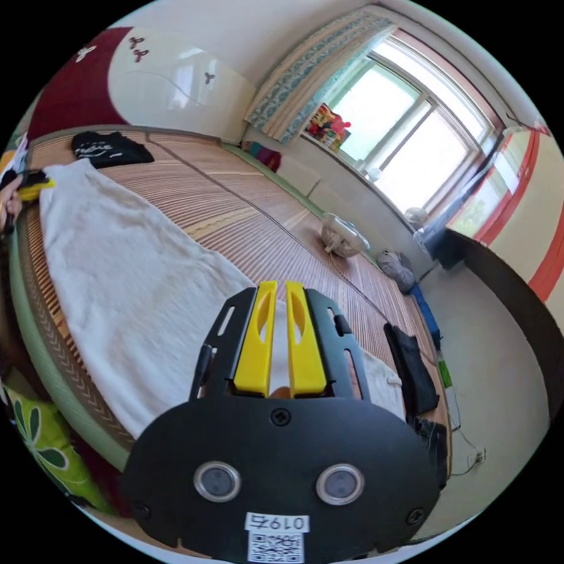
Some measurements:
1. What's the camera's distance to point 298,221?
46.3 inches
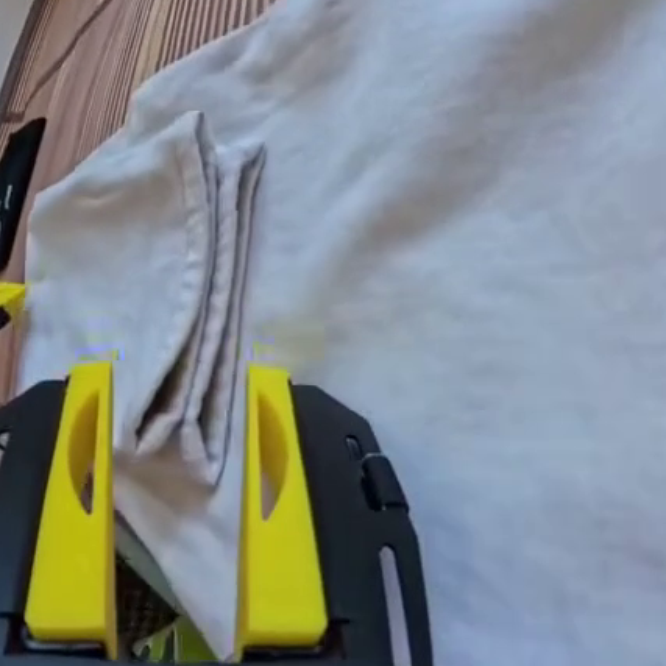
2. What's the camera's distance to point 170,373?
11.4 inches
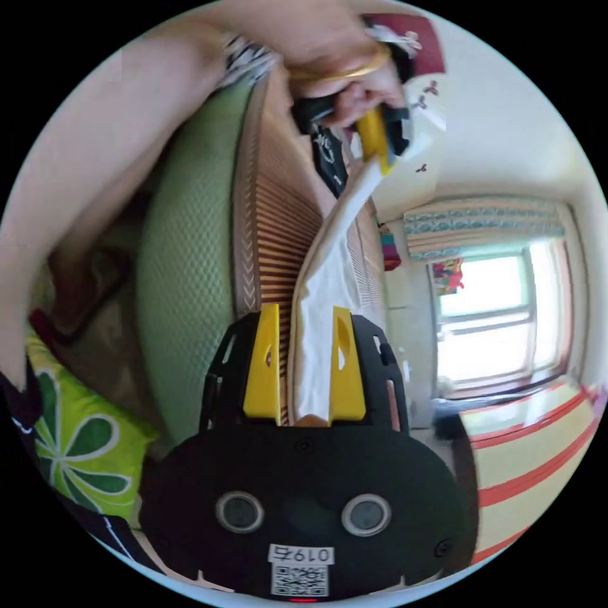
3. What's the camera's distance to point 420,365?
86.4 inches
